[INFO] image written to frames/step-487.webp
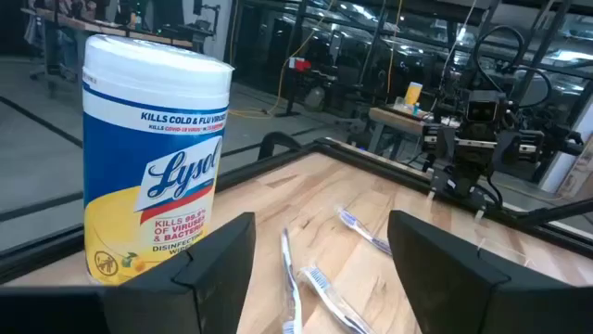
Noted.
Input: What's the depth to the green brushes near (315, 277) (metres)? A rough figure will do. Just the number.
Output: 0.3
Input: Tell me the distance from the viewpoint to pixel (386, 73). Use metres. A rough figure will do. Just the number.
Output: 4.5
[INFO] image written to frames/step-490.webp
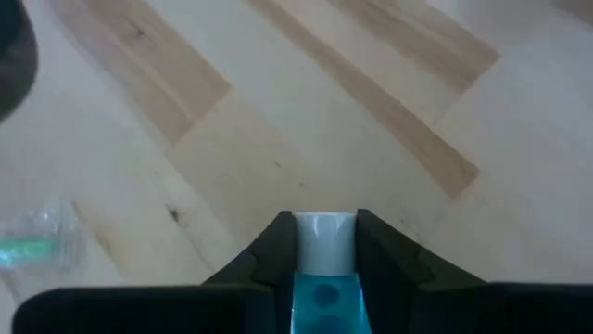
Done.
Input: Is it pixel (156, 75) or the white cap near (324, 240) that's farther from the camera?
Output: pixel (156, 75)
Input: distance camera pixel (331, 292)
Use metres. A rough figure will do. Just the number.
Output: 0.1
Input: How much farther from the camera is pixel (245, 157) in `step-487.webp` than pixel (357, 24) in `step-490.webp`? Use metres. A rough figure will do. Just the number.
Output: 2.8
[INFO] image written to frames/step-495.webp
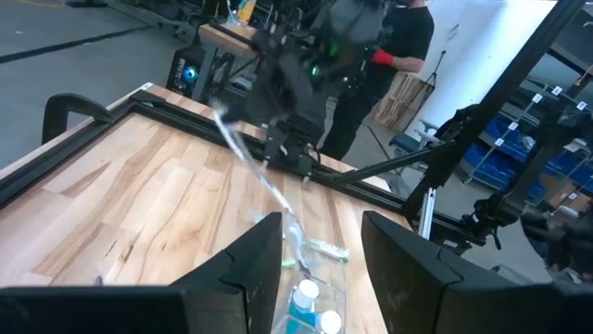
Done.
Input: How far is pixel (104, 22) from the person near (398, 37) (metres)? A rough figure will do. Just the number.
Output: 3.5
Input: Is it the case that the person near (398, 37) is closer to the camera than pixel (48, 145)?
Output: No
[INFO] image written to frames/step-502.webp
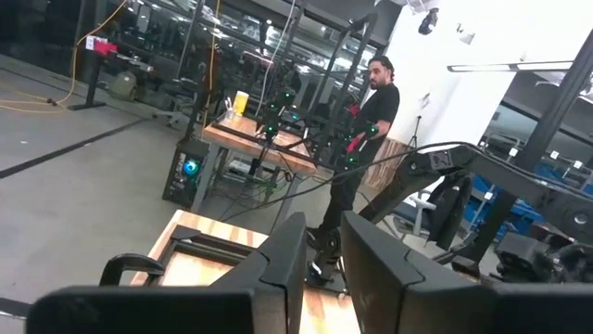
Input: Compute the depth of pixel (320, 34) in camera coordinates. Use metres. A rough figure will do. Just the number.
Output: 4.4
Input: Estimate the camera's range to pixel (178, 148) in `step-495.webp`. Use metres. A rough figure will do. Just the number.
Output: 0.6
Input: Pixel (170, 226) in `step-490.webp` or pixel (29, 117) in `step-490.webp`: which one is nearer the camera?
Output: pixel (170, 226) in `step-490.webp`
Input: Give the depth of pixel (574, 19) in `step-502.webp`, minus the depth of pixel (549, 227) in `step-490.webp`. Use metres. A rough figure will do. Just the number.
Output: 2.7
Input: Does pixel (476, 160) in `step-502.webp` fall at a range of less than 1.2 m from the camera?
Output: Yes
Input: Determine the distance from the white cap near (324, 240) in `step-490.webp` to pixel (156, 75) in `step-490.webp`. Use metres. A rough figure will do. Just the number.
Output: 0.1
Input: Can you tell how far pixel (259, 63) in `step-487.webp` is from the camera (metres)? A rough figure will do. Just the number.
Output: 5.1
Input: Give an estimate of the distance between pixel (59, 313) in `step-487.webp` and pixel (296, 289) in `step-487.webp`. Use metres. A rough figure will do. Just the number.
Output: 0.3
